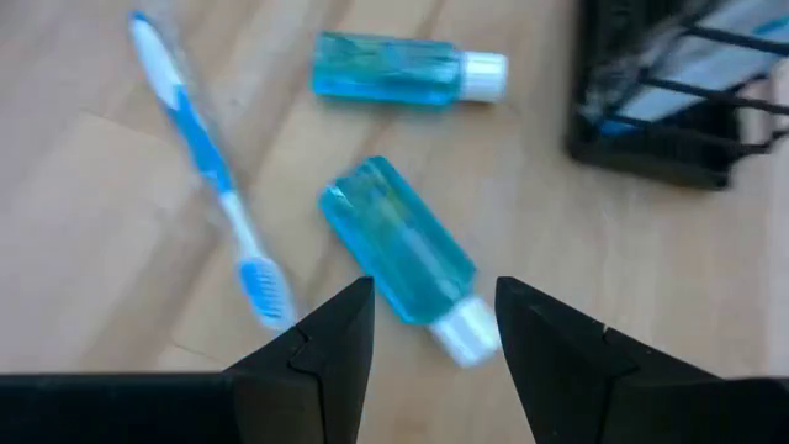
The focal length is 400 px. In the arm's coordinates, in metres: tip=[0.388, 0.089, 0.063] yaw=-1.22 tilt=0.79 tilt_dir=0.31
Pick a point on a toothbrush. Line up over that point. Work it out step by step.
Toothbrush: at (261, 278)
Spot straight below the gripper: (419, 322)
Offset right in the picture ≈ -0.061 m
Offset up in the picture ≈ 0.016 m
Picture right, in the arm's axes = (cos(yaw), sin(yaw)) = (cos(-1.22), sin(-1.22)) = (0.344, -0.939)
Picture up, in the arm's axes = (-sin(yaw), cos(yaw)) = (0.939, 0.344)
Move = offset right · picture right + offset up · picture up = -0.061 · (0.344, -0.939) + 0.016 · (0.939, 0.344) = (-0.006, 0.063) m
Target = tip + move = (0.388, 0.089) + (-0.006, 0.063) = (0.382, 0.152) m
Length of the move = √((-0.006)² + 0.063²) = 0.063 m
Lined up before moving (within 0.02 m)? 0.063 ≥ 0.02, so no
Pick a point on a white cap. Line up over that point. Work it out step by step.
White cap: at (464, 328)
Spot straight below the gripper: (419, 322)
Offset right in the picture ≈ 0.017 m
Offset up in the picture ≈ -0.003 m
Picture right, in the arm's axes = (cos(yaw), sin(yaw)) = (cos(-1.22), sin(-1.22)) = (0.344, -0.939)
Picture up, in the arm's axes = (-sin(yaw), cos(yaw)) = (0.939, 0.344)
Move = offset right · picture right + offset up · picture up = 0.017 · (0.344, -0.939) + (-0.003) · (0.939, 0.344) = (0.003, -0.017) m
Target = tip + move = (0.388, 0.089) + (0.003, -0.017) = (0.391, 0.072) m
Length of the move = √(0.003² + (-0.017)²) = 0.017 m
Lined up before moving (within 0.02 m)? 0.017 < 0.02, so yes
